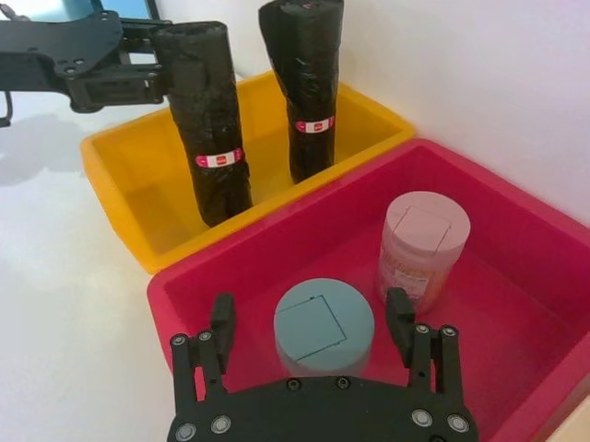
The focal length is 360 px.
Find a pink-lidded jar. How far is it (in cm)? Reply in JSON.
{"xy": [422, 245], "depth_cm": 20.5}
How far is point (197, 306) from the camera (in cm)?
23.9
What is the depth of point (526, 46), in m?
0.216
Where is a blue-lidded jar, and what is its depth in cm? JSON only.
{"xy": [324, 327], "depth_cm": 17.2}
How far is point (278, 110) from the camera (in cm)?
40.8
